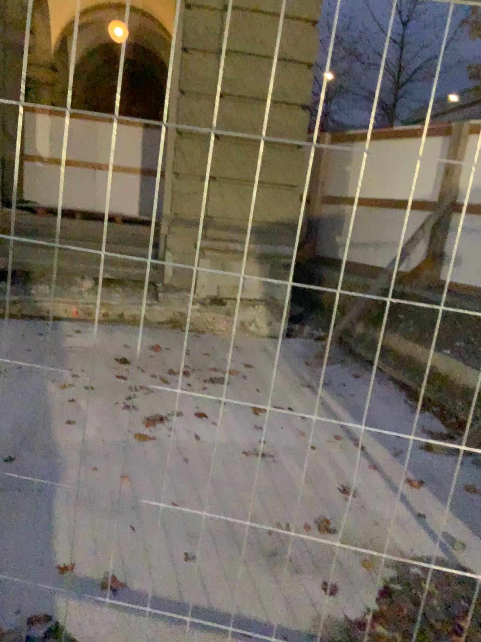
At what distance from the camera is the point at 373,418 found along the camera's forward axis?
482 cm

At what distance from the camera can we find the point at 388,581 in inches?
94.9

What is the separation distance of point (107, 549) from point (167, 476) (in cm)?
71

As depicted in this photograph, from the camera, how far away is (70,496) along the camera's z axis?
277 centimetres

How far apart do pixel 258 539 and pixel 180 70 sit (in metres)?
2.22

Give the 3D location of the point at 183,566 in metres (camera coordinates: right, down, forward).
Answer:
(-0.25, 1.11, 2.34)

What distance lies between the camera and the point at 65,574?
7.19 feet

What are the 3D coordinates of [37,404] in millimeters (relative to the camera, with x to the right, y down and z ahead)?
(-1506, 669, 3955)

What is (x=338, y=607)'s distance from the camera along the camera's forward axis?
2207 millimetres

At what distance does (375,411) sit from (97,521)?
10.1 ft

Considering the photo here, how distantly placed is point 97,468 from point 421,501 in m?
1.93

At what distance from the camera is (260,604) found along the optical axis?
2172mm

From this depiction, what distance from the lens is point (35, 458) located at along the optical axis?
313 centimetres

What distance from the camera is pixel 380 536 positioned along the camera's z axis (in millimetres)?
2762

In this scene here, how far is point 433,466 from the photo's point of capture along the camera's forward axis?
3729 millimetres

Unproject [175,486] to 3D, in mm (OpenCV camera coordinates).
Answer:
(-359, 963, 2963)
